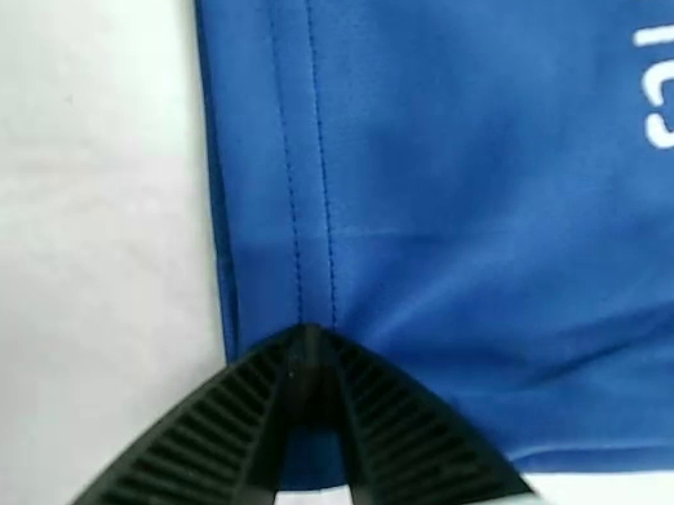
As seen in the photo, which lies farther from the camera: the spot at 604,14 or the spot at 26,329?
spot at 26,329
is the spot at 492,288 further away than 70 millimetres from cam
Yes
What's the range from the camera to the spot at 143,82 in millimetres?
122
